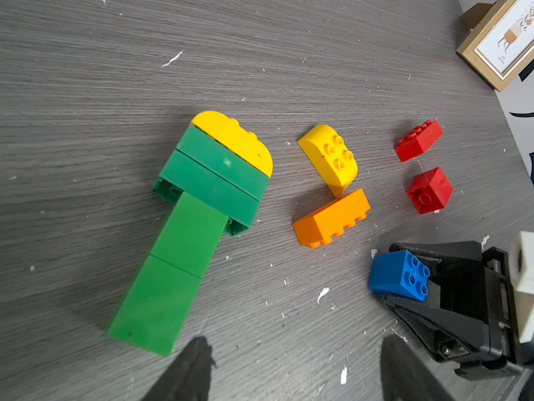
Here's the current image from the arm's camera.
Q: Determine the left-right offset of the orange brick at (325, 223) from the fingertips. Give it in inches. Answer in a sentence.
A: Lining my fingers up with the orange brick at (325, 223) takes a sideways move of 1.1 inches right.
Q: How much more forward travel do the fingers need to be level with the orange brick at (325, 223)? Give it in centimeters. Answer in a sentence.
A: Projected onto the approach axis, the distance from the fingertips to the orange brick at (325, 223) comes to 12.9 centimeters.
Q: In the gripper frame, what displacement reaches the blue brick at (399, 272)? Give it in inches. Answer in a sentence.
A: In the end effector's own frame, reaching the blue brick at (399, 272) takes a move of 3.7 inches right, 3.5 inches down and 5.3 inches forward.
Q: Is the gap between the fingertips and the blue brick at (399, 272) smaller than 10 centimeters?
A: No
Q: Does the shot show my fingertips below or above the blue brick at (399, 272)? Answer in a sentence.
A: The fingertips appear below the blue brick at (399, 272) in the shot.
